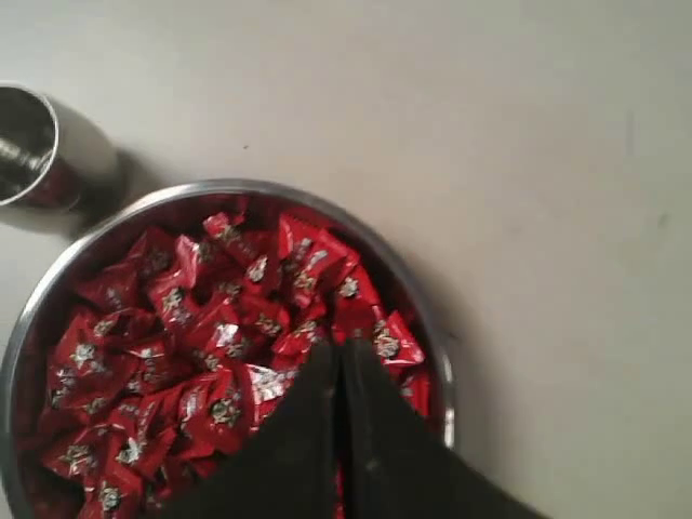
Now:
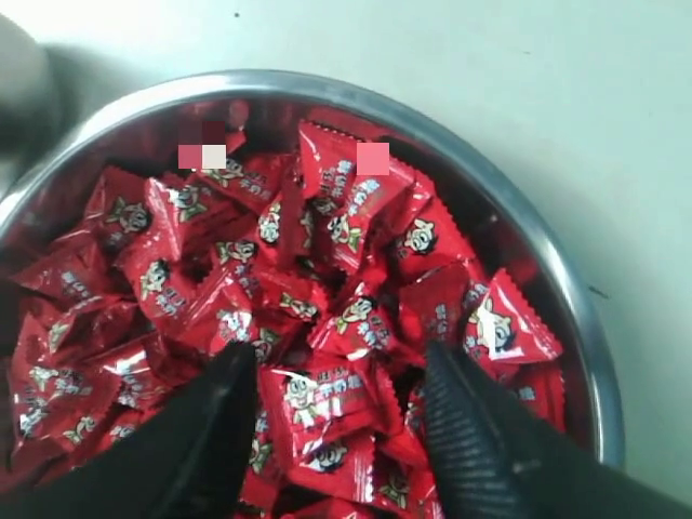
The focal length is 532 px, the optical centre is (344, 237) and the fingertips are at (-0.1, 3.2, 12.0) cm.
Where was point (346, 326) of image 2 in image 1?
[299, 334]
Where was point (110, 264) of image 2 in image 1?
[140, 289]
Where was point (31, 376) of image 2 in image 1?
[71, 358]
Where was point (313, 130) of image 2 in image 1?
[289, 218]
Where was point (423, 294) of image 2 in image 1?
[348, 322]
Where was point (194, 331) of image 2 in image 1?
[197, 334]
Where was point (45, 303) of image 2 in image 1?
[88, 311]
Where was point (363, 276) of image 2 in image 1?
[311, 309]
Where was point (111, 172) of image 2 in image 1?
[152, 230]
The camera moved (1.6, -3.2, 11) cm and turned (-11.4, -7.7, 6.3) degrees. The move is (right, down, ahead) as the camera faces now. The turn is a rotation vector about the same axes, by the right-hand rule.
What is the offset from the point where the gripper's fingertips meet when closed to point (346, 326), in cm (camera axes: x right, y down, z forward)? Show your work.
Same point in image 1: (299, 334)
Lens distortion: small
Corrected for the turn = (299, 334) rotated by (11.4, 7.7, -6.3) degrees = (376, 227)
Disparity in y = 227 − 326 = -99 px
Pixels from centre = 227 − 237 = -10 px
Depth = (focal length × move down − pixels from centre × move ahead) ÷ disparity = (532 × (-3.2) − (-10) × 11) ÷ (-99) = (-1702.4 − (-110)) ÷ (-99) = -1592.4 ÷ (-99) = 16.1 cm
Right of the camera = (x − centre x) × depth ÷ focal length = (346 − 344) × 16.1 ÷ 532 = 0.1 cm
Down from the camera = (y − centre y) × depth ÷ focal length = (326 − 237) × 16.1 ÷ 532 = 2.7 cm
Offset = (right, down, depth) − fingertips = (0.1, 2.7, 16.1) − (-0.1, 3.2, 12.0) = (0.2, -0.5, 4.1) cm
Between the fingers? no
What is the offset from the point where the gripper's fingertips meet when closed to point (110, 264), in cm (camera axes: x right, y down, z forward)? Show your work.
Same point in image 1: (140, 289)
Lens distortion: small
Corrected for the turn = (140, 289) rotated by (11.4, 7.7, -6.3) degrees = (220, 200)
Disparity in x = 220 − 110 = 110 px
Pixels from centre = 220 − 344 = -124 px
Depth = (focal length × move right − pixels from centre × move ahead) ÷ disparity = (532 × 1.6 − (-124) × 11) ÷ 110 = (851.2 − (-1364)) ÷ 110 = 2215.2 ÷ 110 = 20.1 cm
Right of the camera = (x − centre x) × depth ÷ focal length = (110 − 344) × 20.1 ÷ 532 = -8.8 cm
Down from the camera = (y − centre y) × depth ÷ focal length = (264 − 237) × 20.1 ÷ 532 = 1.0 cm
Offset = (right, down, depth) − fingertips = (-8.8, 1.0, 20.1) − (-0.1, 3.2, 12.0) = (-8.7, -2.2, 8.1) cm
Between the fingers? no
